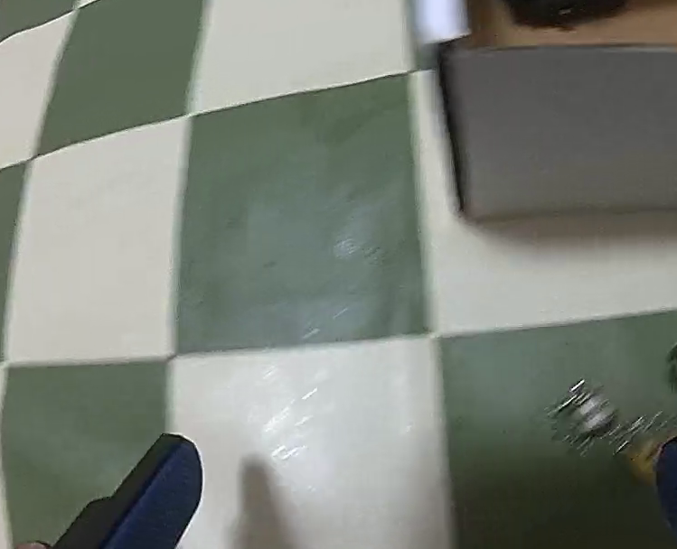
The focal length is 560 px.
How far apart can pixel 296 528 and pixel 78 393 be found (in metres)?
0.08

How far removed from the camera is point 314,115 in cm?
16.7

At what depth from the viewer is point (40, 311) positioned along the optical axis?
17.5 centimetres

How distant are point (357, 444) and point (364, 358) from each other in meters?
0.02

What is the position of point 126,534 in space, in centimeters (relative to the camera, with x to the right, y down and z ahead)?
(-3.8, 4.3, 8.2)

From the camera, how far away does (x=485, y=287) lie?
0.14m

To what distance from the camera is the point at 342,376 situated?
0.468 feet

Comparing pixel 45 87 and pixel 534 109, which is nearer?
pixel 534 109

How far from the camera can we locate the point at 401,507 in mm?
129

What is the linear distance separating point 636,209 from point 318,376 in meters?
0.10

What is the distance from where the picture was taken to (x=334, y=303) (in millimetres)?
149

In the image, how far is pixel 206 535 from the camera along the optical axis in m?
0.14

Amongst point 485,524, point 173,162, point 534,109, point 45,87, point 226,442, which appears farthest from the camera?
point 45,87

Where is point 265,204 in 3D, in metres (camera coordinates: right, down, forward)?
(-0.022, -0.021, 0.163)

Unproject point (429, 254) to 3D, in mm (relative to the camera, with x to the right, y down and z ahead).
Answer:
(24, -5, 146)

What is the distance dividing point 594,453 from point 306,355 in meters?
0.08

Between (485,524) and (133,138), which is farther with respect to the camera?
(133,138)

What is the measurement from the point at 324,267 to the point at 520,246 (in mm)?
53

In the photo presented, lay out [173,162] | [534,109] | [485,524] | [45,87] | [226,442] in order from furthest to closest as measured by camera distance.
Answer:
[45,87], [173,162], [226,442], [485,524], [534,109]

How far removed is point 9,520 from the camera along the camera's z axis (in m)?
0.16

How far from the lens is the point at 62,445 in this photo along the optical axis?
0.16m

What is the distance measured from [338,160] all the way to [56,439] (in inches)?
5.04

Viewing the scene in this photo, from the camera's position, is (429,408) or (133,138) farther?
(133,138)
